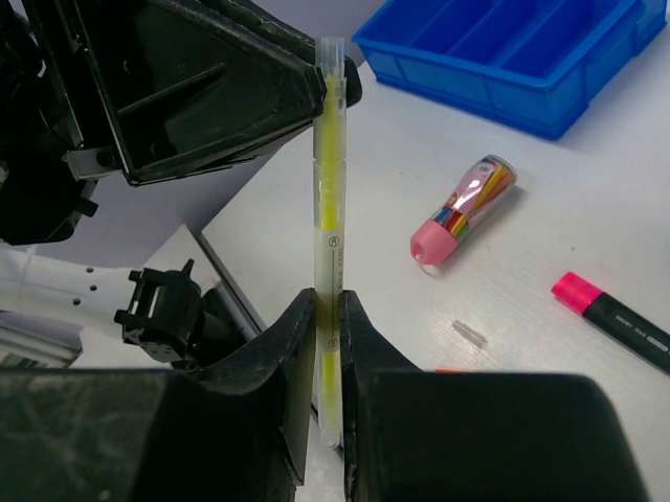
1. how about point 275,114, is it farther than 70 millimeters from the camera
A) Yes
B) No
A) Yes
2. how about point 522,313, is it farther than 200 millimeters from the camera
A) Yes
B) No
A) Yes
3. how about point 525,186, is it farther than 180 millimeters from the camera
A) Yes
B) No
A) Yes
4. how about point 562,81, is it farther than 200 millimeters from the camera
A) No
B) Yes
B) Yes
5. how about point 485,58, is it farther than 1100 millimeters from the camera
A) No
B) Yes
A) No
6. how about point 521,83, is it farther than 500 millimeters from the camera
A) No
B) Yes
A) No
7. Distance between point 522,313 and point 545,249 please
A) 124 millimeters
B) 68 millimeters
C) 224 millimeters
D) 38 millimeters
B) 68 millimeters
8. how far point 525,186 from point 521,83
A) 53 millimeters
B) 105 millimeters
C) 209 millimeters
B) 105 millimeters
